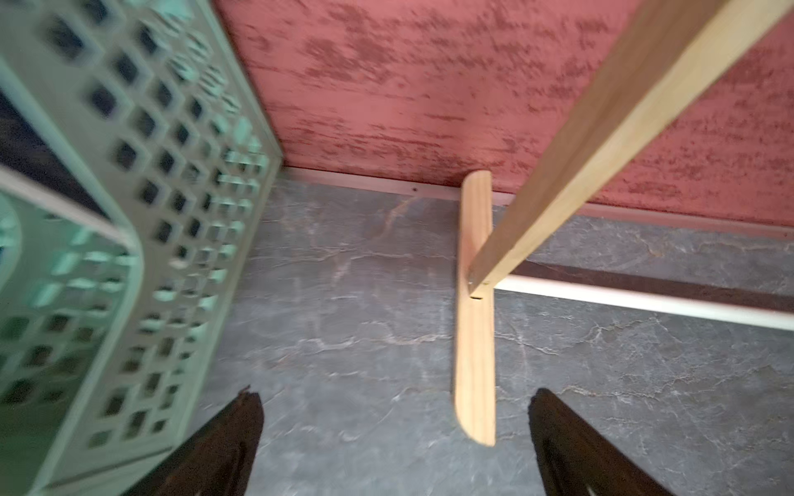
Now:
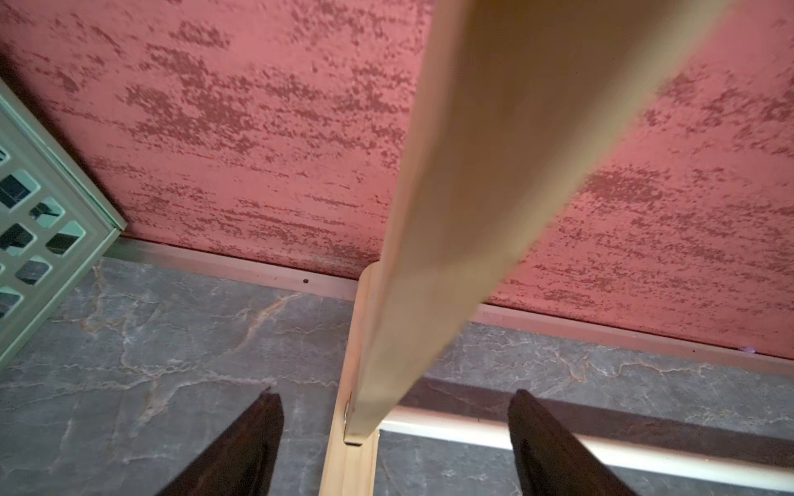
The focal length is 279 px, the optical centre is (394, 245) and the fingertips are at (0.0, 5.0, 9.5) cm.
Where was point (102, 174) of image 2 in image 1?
[273, 115]
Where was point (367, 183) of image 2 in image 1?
[478, 97]
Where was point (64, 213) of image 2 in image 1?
[260, 146]
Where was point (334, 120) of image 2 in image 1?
[462, 44]
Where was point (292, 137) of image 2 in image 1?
[424, 64]
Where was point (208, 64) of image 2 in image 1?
[370, 12]
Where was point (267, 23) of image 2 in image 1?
out of view
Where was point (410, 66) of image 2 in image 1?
out of view
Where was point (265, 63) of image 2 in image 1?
[415, 3]
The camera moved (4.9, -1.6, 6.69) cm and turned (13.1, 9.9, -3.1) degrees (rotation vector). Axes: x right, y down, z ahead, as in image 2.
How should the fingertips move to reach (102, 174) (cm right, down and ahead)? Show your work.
In image 1: (273, 115)
Lens distortion: small
With the camera's turn undone = (273, 115) rotated by (-13.1, -9.9, 3.1) degrees = (229, 171)
Shift in x = 229 - 102 = 127 px
Pixels from centre = 229 - 394 = -165 px
Depth = (focal length * move right - pixels from centre * move ahead) / shift = (279 * 4.9 - (-165) * 6.69) / 127 = (1367.1 - (-1103.85)) / 127 = 2470.95 / 127 = 19.5 cm
Right of the camera ~ -20.5 cm
Down from the camera ~ -4.7 cm
Offset = (right, down, depth) - fingertips = (-20.5, -4.7, 19.5) - (0.0, 5.0, 9.5) = (-20.5, -9.7, 10.0) cm
Between the fingers? no
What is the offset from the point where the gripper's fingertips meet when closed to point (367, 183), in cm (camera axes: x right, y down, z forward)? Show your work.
In image 1: (478, 97)
Lens distortion: small
With the camera's turn undone = (478, 97) rotated by (-13.1, -9.9, 3.1) degrees = (428, 178)
Shift in x = 428 - 367 = 61 px
Pixels from centre = 428 - 394 = 34 px
Depth = (focal length * move right - pixels from centre * move ahead) / shift = (279 * 4.9 - 34 * 6.69) / 61 = (1367.1 - 227.46) / 61 = 1139.64 / 61 = 18.7 cm
Right of the camera ~ -1.8 cm
Down from the camera ~ -3.9 cm
Offset = (right, down, depth) - fingertips = (-1.8, -3.9, 18.7) - (0.0, 5.0, 9.5) = (-1.8, -8.9, 9.2) cm
Between the fingers? no
